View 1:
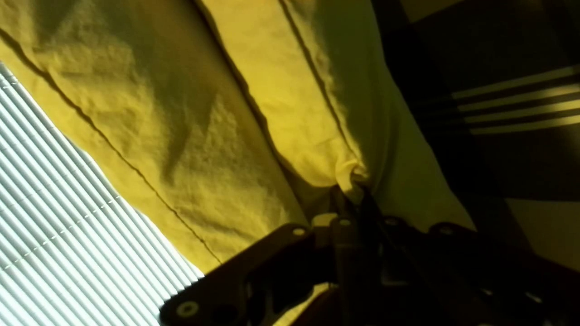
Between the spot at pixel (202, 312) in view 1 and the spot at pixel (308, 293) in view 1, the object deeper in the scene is the spot at pixel (308, 293) in view 1.
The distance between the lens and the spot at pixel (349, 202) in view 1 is 147 mm.
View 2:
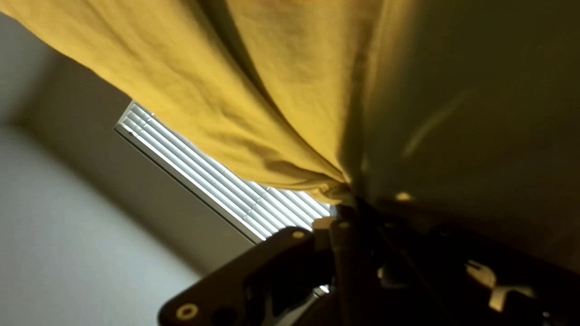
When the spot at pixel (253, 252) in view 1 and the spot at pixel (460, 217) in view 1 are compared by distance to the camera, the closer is the spot at pixel (253, 252) in view 1.
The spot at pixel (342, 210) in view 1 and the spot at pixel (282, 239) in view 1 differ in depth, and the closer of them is the spot at pixel (282, 239) in view 1.
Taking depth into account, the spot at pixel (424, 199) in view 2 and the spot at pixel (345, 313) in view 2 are 68 mm apart.
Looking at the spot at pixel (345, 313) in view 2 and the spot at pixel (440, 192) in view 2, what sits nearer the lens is the spot at pixel (345, 313) in view 2.
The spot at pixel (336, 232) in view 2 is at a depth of 122 mm.
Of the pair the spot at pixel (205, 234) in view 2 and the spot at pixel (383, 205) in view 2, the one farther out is the spot at pixel (205, 234) in view 2.
